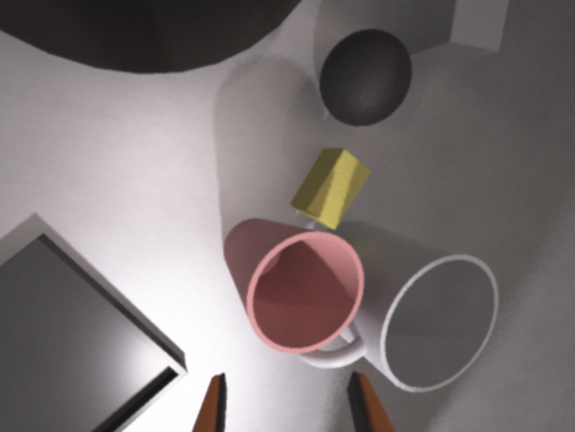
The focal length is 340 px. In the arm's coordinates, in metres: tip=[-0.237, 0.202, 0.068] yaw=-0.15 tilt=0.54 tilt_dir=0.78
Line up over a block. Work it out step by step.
Block: pixel (331, 186)
Where the gripper would land: (212, 267)
Offset right in the image ≈ 0.078 m
Offset up in the image ≈ 0.057 m
Image right, in the arm's axes = (cos(yaw), sin(yaw)) = (cos(-0.15), sin(-0.15)) = (0.989, -0.149)
Image up, in the arm's axes = (-sin(yaw), cos(yaw)) = (0.149, 0.989)
Move = offset right × image right + offset up × image up = 0.078 × (0.989, -0.149) + 0.057 × (0.149, 0.989) = (0.086, 0.045) m
New position = tip + move = (-0.237, 0.202) + (0.086, 0.045) = (-0.151, 0.247) m
Distance to move = √(0.086² + 0.045²) = 0.097 m
Lined up before the move (within 0.02 m)? 0.097 ≥ 0.02, so no
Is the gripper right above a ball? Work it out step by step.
Ball: pixel (366, 78)
Where the gripper would land: (212, 267)
Offset right in the image ≈ 0.084 m
Offset up in the image ≈ 0.121 m
Image right, in the arm's axes = (cos(yaw), sin(yaw)) = (cos(-0.15), sin(-0.15)) = (0.989, -0.149)
Image up, in the arm's axes = (-sin(yaw), cos(yaw)) = (0.149, 0.989)
Move = offset right × image right + offset up × image up = 0.084 × (0.989, -0.149) + 0.121 × (0.149, 0.989) = (0.101, 0.107) m
New position = tip + move = (-0.237, 0.202) + (0.101, 0.107) = (-0.136, 0.309) m
Distance to move = √(0.101² + 0.107²) = 0.147 m
Lined up (within 0.02 m)? 0.147 ≥ 0.02, so no
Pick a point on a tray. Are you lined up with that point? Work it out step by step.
Tray: pixel (41, 371)
Where the gripper would land: (212, 267)
Offset right in the image ≈ -0.117 m
Offset up in the image ≈ -0.056 m
Image right, in the arm's axes = (cos(yaw), sin(yaw)) = (cos(-0.15), sin(-0.15)) = (0.989, -0.149)
Image up, in the arm's axes = (-sin(yaw), cos(yaw)) = (0.149, 0.989)
Move = offset right × image right + offset up × image up = -0.117 × (0.989, -0.149) + (-0.056) × (0.149, 0.989) = (-0.124, -0.038) m
New position = tip + move = (-0.237, 0.202) + (-0.124, -0.038) = (-0.361, 0.164) m
Distance to move = √((-0.124)² + (-0.038)²) = 0.130 m
Lined up (within 0.02 m)? 0.130 ≥ 0.02, so no
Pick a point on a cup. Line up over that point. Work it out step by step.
Cup: pixel (293, 282)
Where the gripper would land: (212, 267)
Offset right in the image ≈ 0.049 m
Offset up in the image ≈ -0.007 m
Image right, in the arm's axes = (cos(yaw), sin(yaw)) = (cos(-0.15), sin(-0.15)) = (0.989, -0.149)
Image up, in the arm's axes = (-sin(yaw), cos(yaw)) = (0.149, 0.989)
Move = offset right × image right + offset up × image up = 0.049 × (0.989, -0.149) + (-0.007) × (0.149, 0.989) = (0.047, -0.014) m
New position = tip + move = (-0.237, 0.202) + (0.047, -0.014) = (-0.190, 0.188) m
Distance to move = √(0.047² + (-0.014)²) = 0.049 m
Lined up before the move (within 0.02 m)? 0.049 ≥ 0.02, so no
